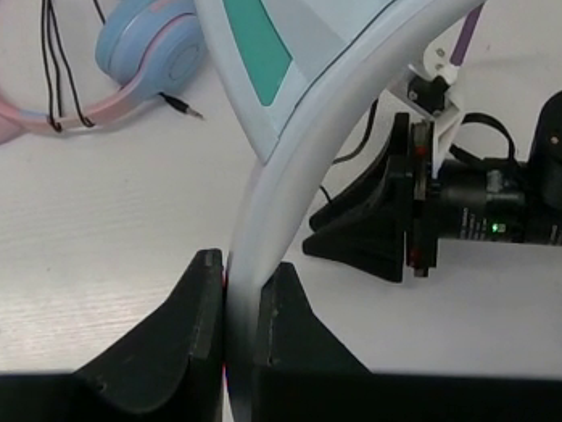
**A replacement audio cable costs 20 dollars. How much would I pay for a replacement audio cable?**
20 dollars.

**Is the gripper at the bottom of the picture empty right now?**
No, it's holding something.

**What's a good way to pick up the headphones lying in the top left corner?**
Gently by the band, not the cable.

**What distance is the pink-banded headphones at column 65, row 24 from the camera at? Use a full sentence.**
Relative to the camera, the pink-banded headphones at column 65, row 24 sit at a depth of 524 mm.

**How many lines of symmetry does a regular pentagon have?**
A regular pentagon has five lines of symmetry.

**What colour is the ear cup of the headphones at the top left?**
Light blue.

